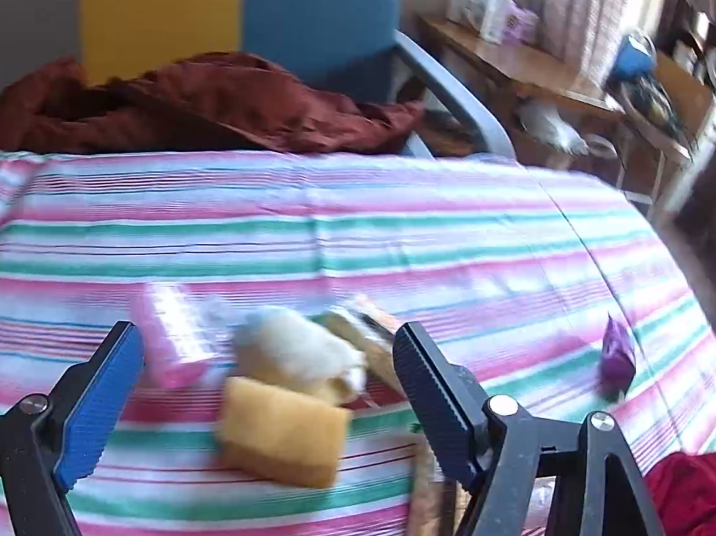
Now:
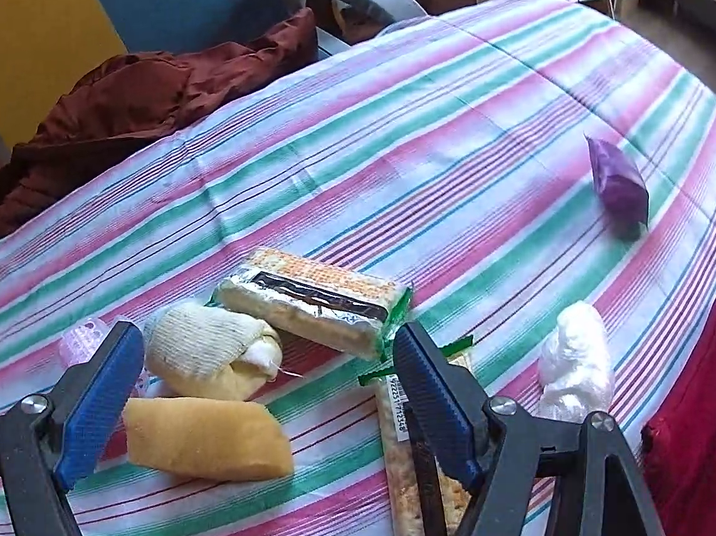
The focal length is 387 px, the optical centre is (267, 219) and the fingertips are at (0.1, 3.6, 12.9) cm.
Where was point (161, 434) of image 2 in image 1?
[270, 417]
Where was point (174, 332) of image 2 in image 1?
[288, 332]
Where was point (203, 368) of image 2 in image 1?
[310, 373]
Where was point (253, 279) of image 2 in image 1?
[358, 317]
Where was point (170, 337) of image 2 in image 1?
[284, 335]
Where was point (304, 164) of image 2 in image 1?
[401, 241]
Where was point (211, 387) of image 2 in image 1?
[313, 392]
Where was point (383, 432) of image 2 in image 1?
[418, 472]
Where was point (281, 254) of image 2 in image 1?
[376, 306]
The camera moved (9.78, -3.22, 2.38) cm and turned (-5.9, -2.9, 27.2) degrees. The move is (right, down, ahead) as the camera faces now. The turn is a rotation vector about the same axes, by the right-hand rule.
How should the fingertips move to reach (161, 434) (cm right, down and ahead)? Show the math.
In image 1: (270, 417)
Lens distortion: too large to triangulate
Estimated depth ≈ 15.3 cm
Right of the camera ≈ -4.9 cm
Down from the camera ≈ 9.9 cm
Offset = (right, down, depth) − fingertips = (-4.9, 9.9, 15.3) − (0.1, 3.6, 12.9) = (-5.0, 6.3, 2.4) cm
Between the fingers? no
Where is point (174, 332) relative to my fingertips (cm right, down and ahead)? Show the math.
In image 1: (288, 332)
Lens distortion: small
With the camera's turn undone = (288, 332) rotated by (5.9, 2.9, -27.2) degrees = (346, 266)
Disparity in x = 346 − 174 = 172 px
Pixels from centre = 346 − 267 = 79 px
Depth = (focal length × move right − pixels from centre × move ahead) ÷ disparity = (387 × 9.78 − 79 × 2.38) ÷ 172 = (3784.86 − 188.02) ÷ 172 = 3596.84 ÷ 172 = 20.9 cm
Right of the camera ≈ -5.3 cm
Down from the camera ≈ 6.4 cm
Offset = (right, down, depth) − fingertips = (-5.3, 6.4, 20.9) − (0.1, 3.6, 12.9) = (-5.4, 2.8, 8.0) cm
Between the fingers? no
